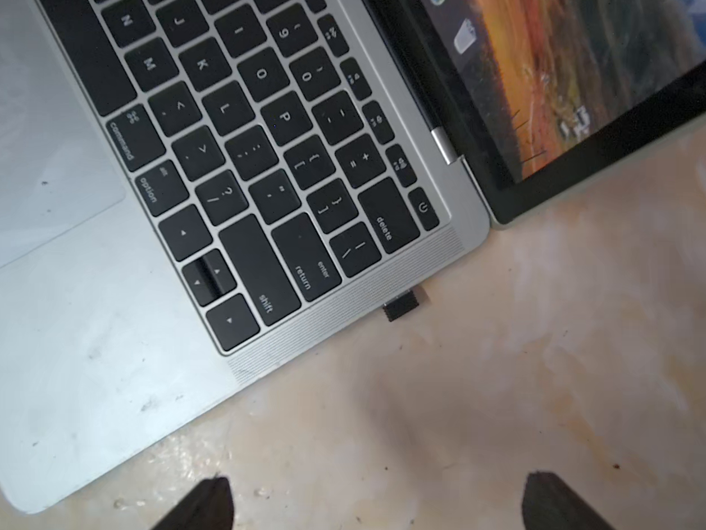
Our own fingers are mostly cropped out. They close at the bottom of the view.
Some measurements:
(1) What's the straight-line gap from fingertip to the laptop?
[A] 6.1 centimeters
[B] 13.9 centimeters
[C] 9.2 centimeters
Solution: B
